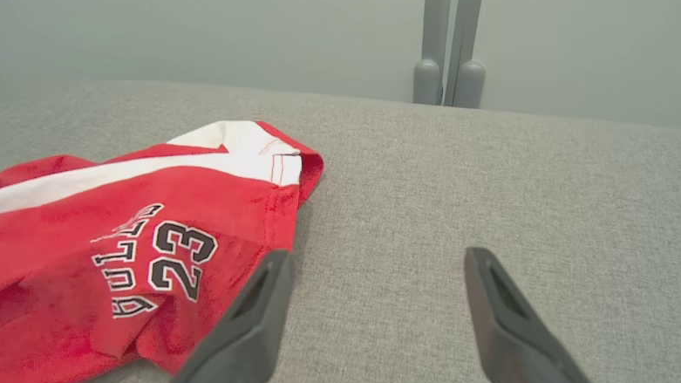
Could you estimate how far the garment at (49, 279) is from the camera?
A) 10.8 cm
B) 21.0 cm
B)
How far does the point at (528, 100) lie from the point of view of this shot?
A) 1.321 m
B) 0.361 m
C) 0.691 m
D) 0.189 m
C)
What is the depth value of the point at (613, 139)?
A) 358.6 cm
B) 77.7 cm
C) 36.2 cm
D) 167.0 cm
C)
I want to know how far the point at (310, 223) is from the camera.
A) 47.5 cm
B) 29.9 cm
B)
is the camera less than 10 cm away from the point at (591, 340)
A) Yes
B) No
B)
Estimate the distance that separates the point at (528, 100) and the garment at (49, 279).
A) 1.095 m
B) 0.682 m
B)
